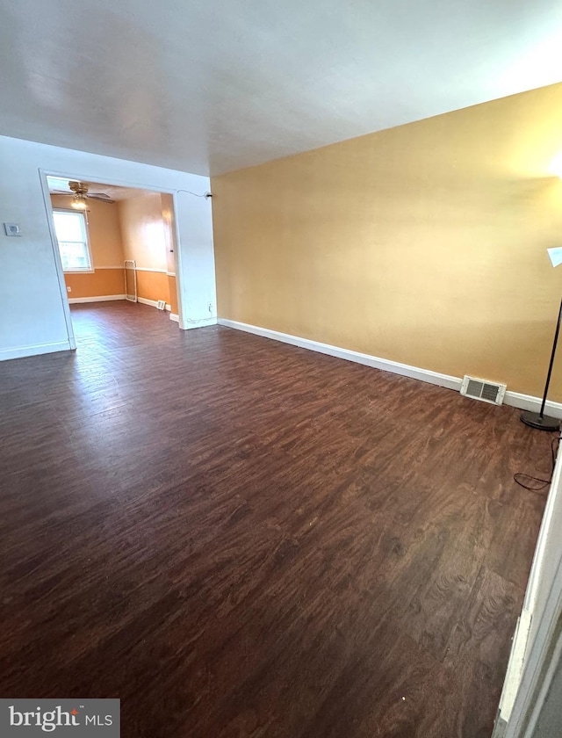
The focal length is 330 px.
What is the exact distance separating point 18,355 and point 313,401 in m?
3.88

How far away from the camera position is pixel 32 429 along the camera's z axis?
8.37ft

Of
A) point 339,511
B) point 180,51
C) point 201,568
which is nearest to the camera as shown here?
point 201,568

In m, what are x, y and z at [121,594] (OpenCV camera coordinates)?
(-0.64, 0.90, 1.32)

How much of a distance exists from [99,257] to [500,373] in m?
9.15

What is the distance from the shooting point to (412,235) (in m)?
3.31

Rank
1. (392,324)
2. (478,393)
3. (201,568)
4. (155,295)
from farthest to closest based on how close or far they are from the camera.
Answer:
(155,295) → (392,324) → (478,393) → (201,568)

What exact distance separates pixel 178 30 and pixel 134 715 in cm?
311

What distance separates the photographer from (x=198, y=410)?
9.38 ft

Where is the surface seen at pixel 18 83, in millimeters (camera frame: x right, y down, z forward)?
(-2007, -2182, 2514)

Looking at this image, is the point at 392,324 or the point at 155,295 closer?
the point at 392,324

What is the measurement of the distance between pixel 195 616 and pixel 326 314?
3.62 metres

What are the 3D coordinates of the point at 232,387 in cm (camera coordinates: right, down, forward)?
(-50, 19, 334)

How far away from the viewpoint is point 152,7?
1716 millimetres

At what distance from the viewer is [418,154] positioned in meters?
3.14

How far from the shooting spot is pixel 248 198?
4.94 m

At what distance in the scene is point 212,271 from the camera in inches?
233

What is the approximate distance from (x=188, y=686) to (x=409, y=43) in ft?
10.8

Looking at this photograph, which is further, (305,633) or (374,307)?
(374,307)

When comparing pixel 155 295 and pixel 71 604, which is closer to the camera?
pixel 71 604

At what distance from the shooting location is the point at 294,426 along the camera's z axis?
2.61 metres

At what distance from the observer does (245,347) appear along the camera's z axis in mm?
4723

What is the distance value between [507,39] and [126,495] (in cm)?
348
